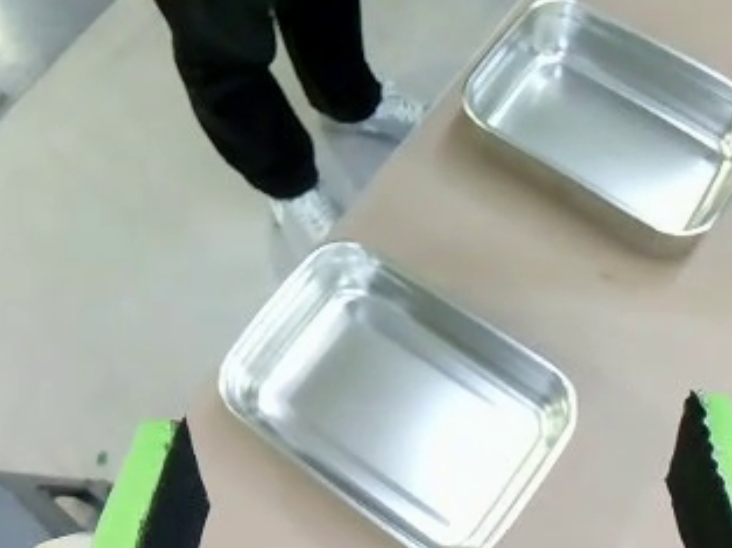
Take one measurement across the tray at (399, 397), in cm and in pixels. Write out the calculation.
Physical size ≈ 12.9 cm
Opposite edges: (334, 488), (461, 310)
Size in pixels = √((461 − 334)² + (488 − 310)²) = 219 px
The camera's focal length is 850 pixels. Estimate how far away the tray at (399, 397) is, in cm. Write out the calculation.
Depth = focal length × physical size / size in pixels = 850 × 12.9 / 219 = 50.1 cm
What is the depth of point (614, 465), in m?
0.483
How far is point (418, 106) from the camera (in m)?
1.639
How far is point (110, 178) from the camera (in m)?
1.673
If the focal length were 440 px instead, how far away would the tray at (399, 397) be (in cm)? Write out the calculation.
Depth = focal length × physical size / size in pixels = 440 × 12.9 / 219 = 25.9 cm
